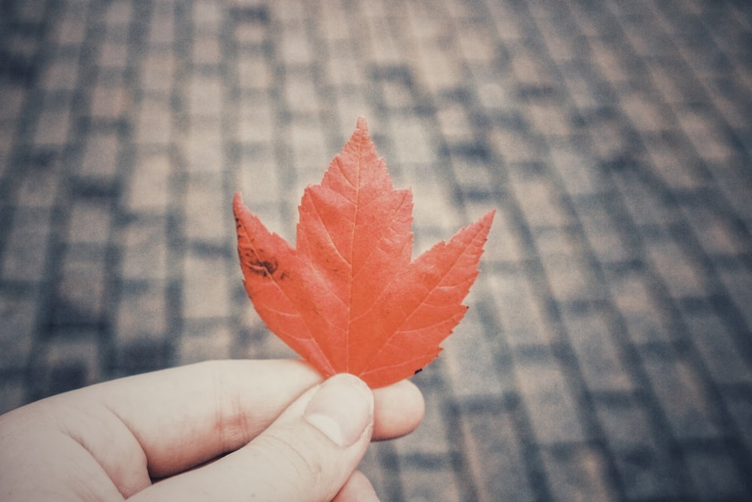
- Along the viewing direction, how far away is the stone brick seen at <680, 396>, in cm?
- Approximately 108.5 cm.
